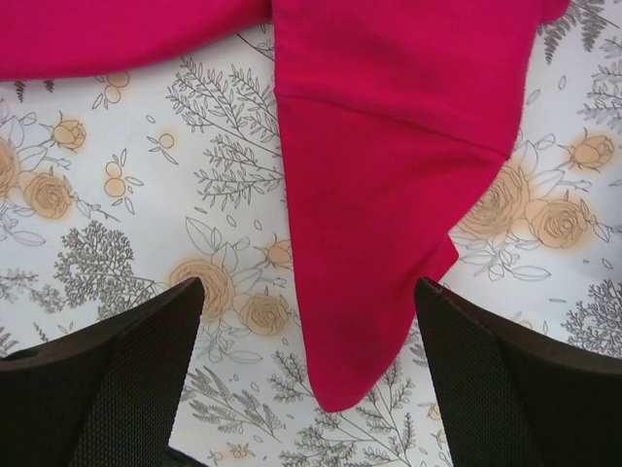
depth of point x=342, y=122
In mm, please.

Its depth is about 176 millimeters.

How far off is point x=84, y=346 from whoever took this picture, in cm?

Somewhere near 8.1 centimeters.

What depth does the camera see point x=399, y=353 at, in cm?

Roughly 22.5 centimeters from the viewpoint.

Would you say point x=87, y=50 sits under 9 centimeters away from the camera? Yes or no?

no

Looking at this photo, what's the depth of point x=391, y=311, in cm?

Somewhere near 18.4 centimeters.

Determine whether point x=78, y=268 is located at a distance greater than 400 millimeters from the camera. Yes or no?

no

